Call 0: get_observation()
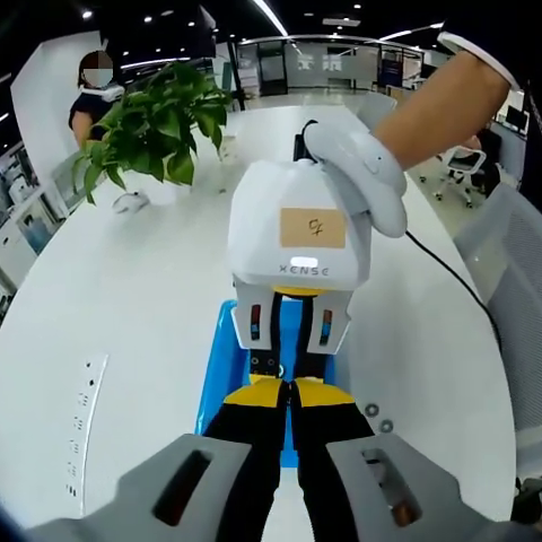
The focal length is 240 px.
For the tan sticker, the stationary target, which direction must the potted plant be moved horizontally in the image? right
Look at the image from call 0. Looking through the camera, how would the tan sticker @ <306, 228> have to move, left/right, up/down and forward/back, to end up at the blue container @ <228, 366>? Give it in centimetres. left 7.3 cm, down 12.1 cm and forward 15.5 cm
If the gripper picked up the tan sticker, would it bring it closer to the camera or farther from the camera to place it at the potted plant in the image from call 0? farther
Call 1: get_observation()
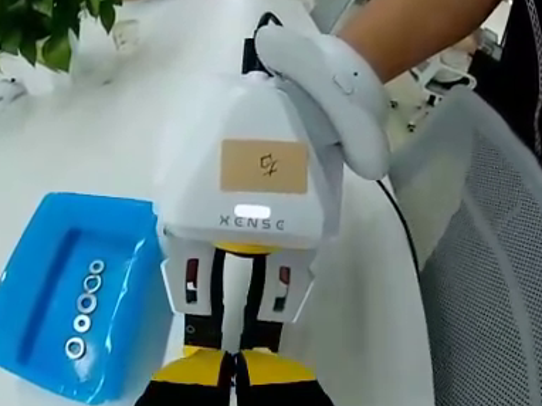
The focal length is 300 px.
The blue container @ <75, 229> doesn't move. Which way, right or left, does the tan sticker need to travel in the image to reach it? left
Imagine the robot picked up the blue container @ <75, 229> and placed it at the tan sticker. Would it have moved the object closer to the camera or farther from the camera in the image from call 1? closer
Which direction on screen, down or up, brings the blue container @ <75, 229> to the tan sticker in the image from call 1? up
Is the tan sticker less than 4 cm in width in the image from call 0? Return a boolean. true
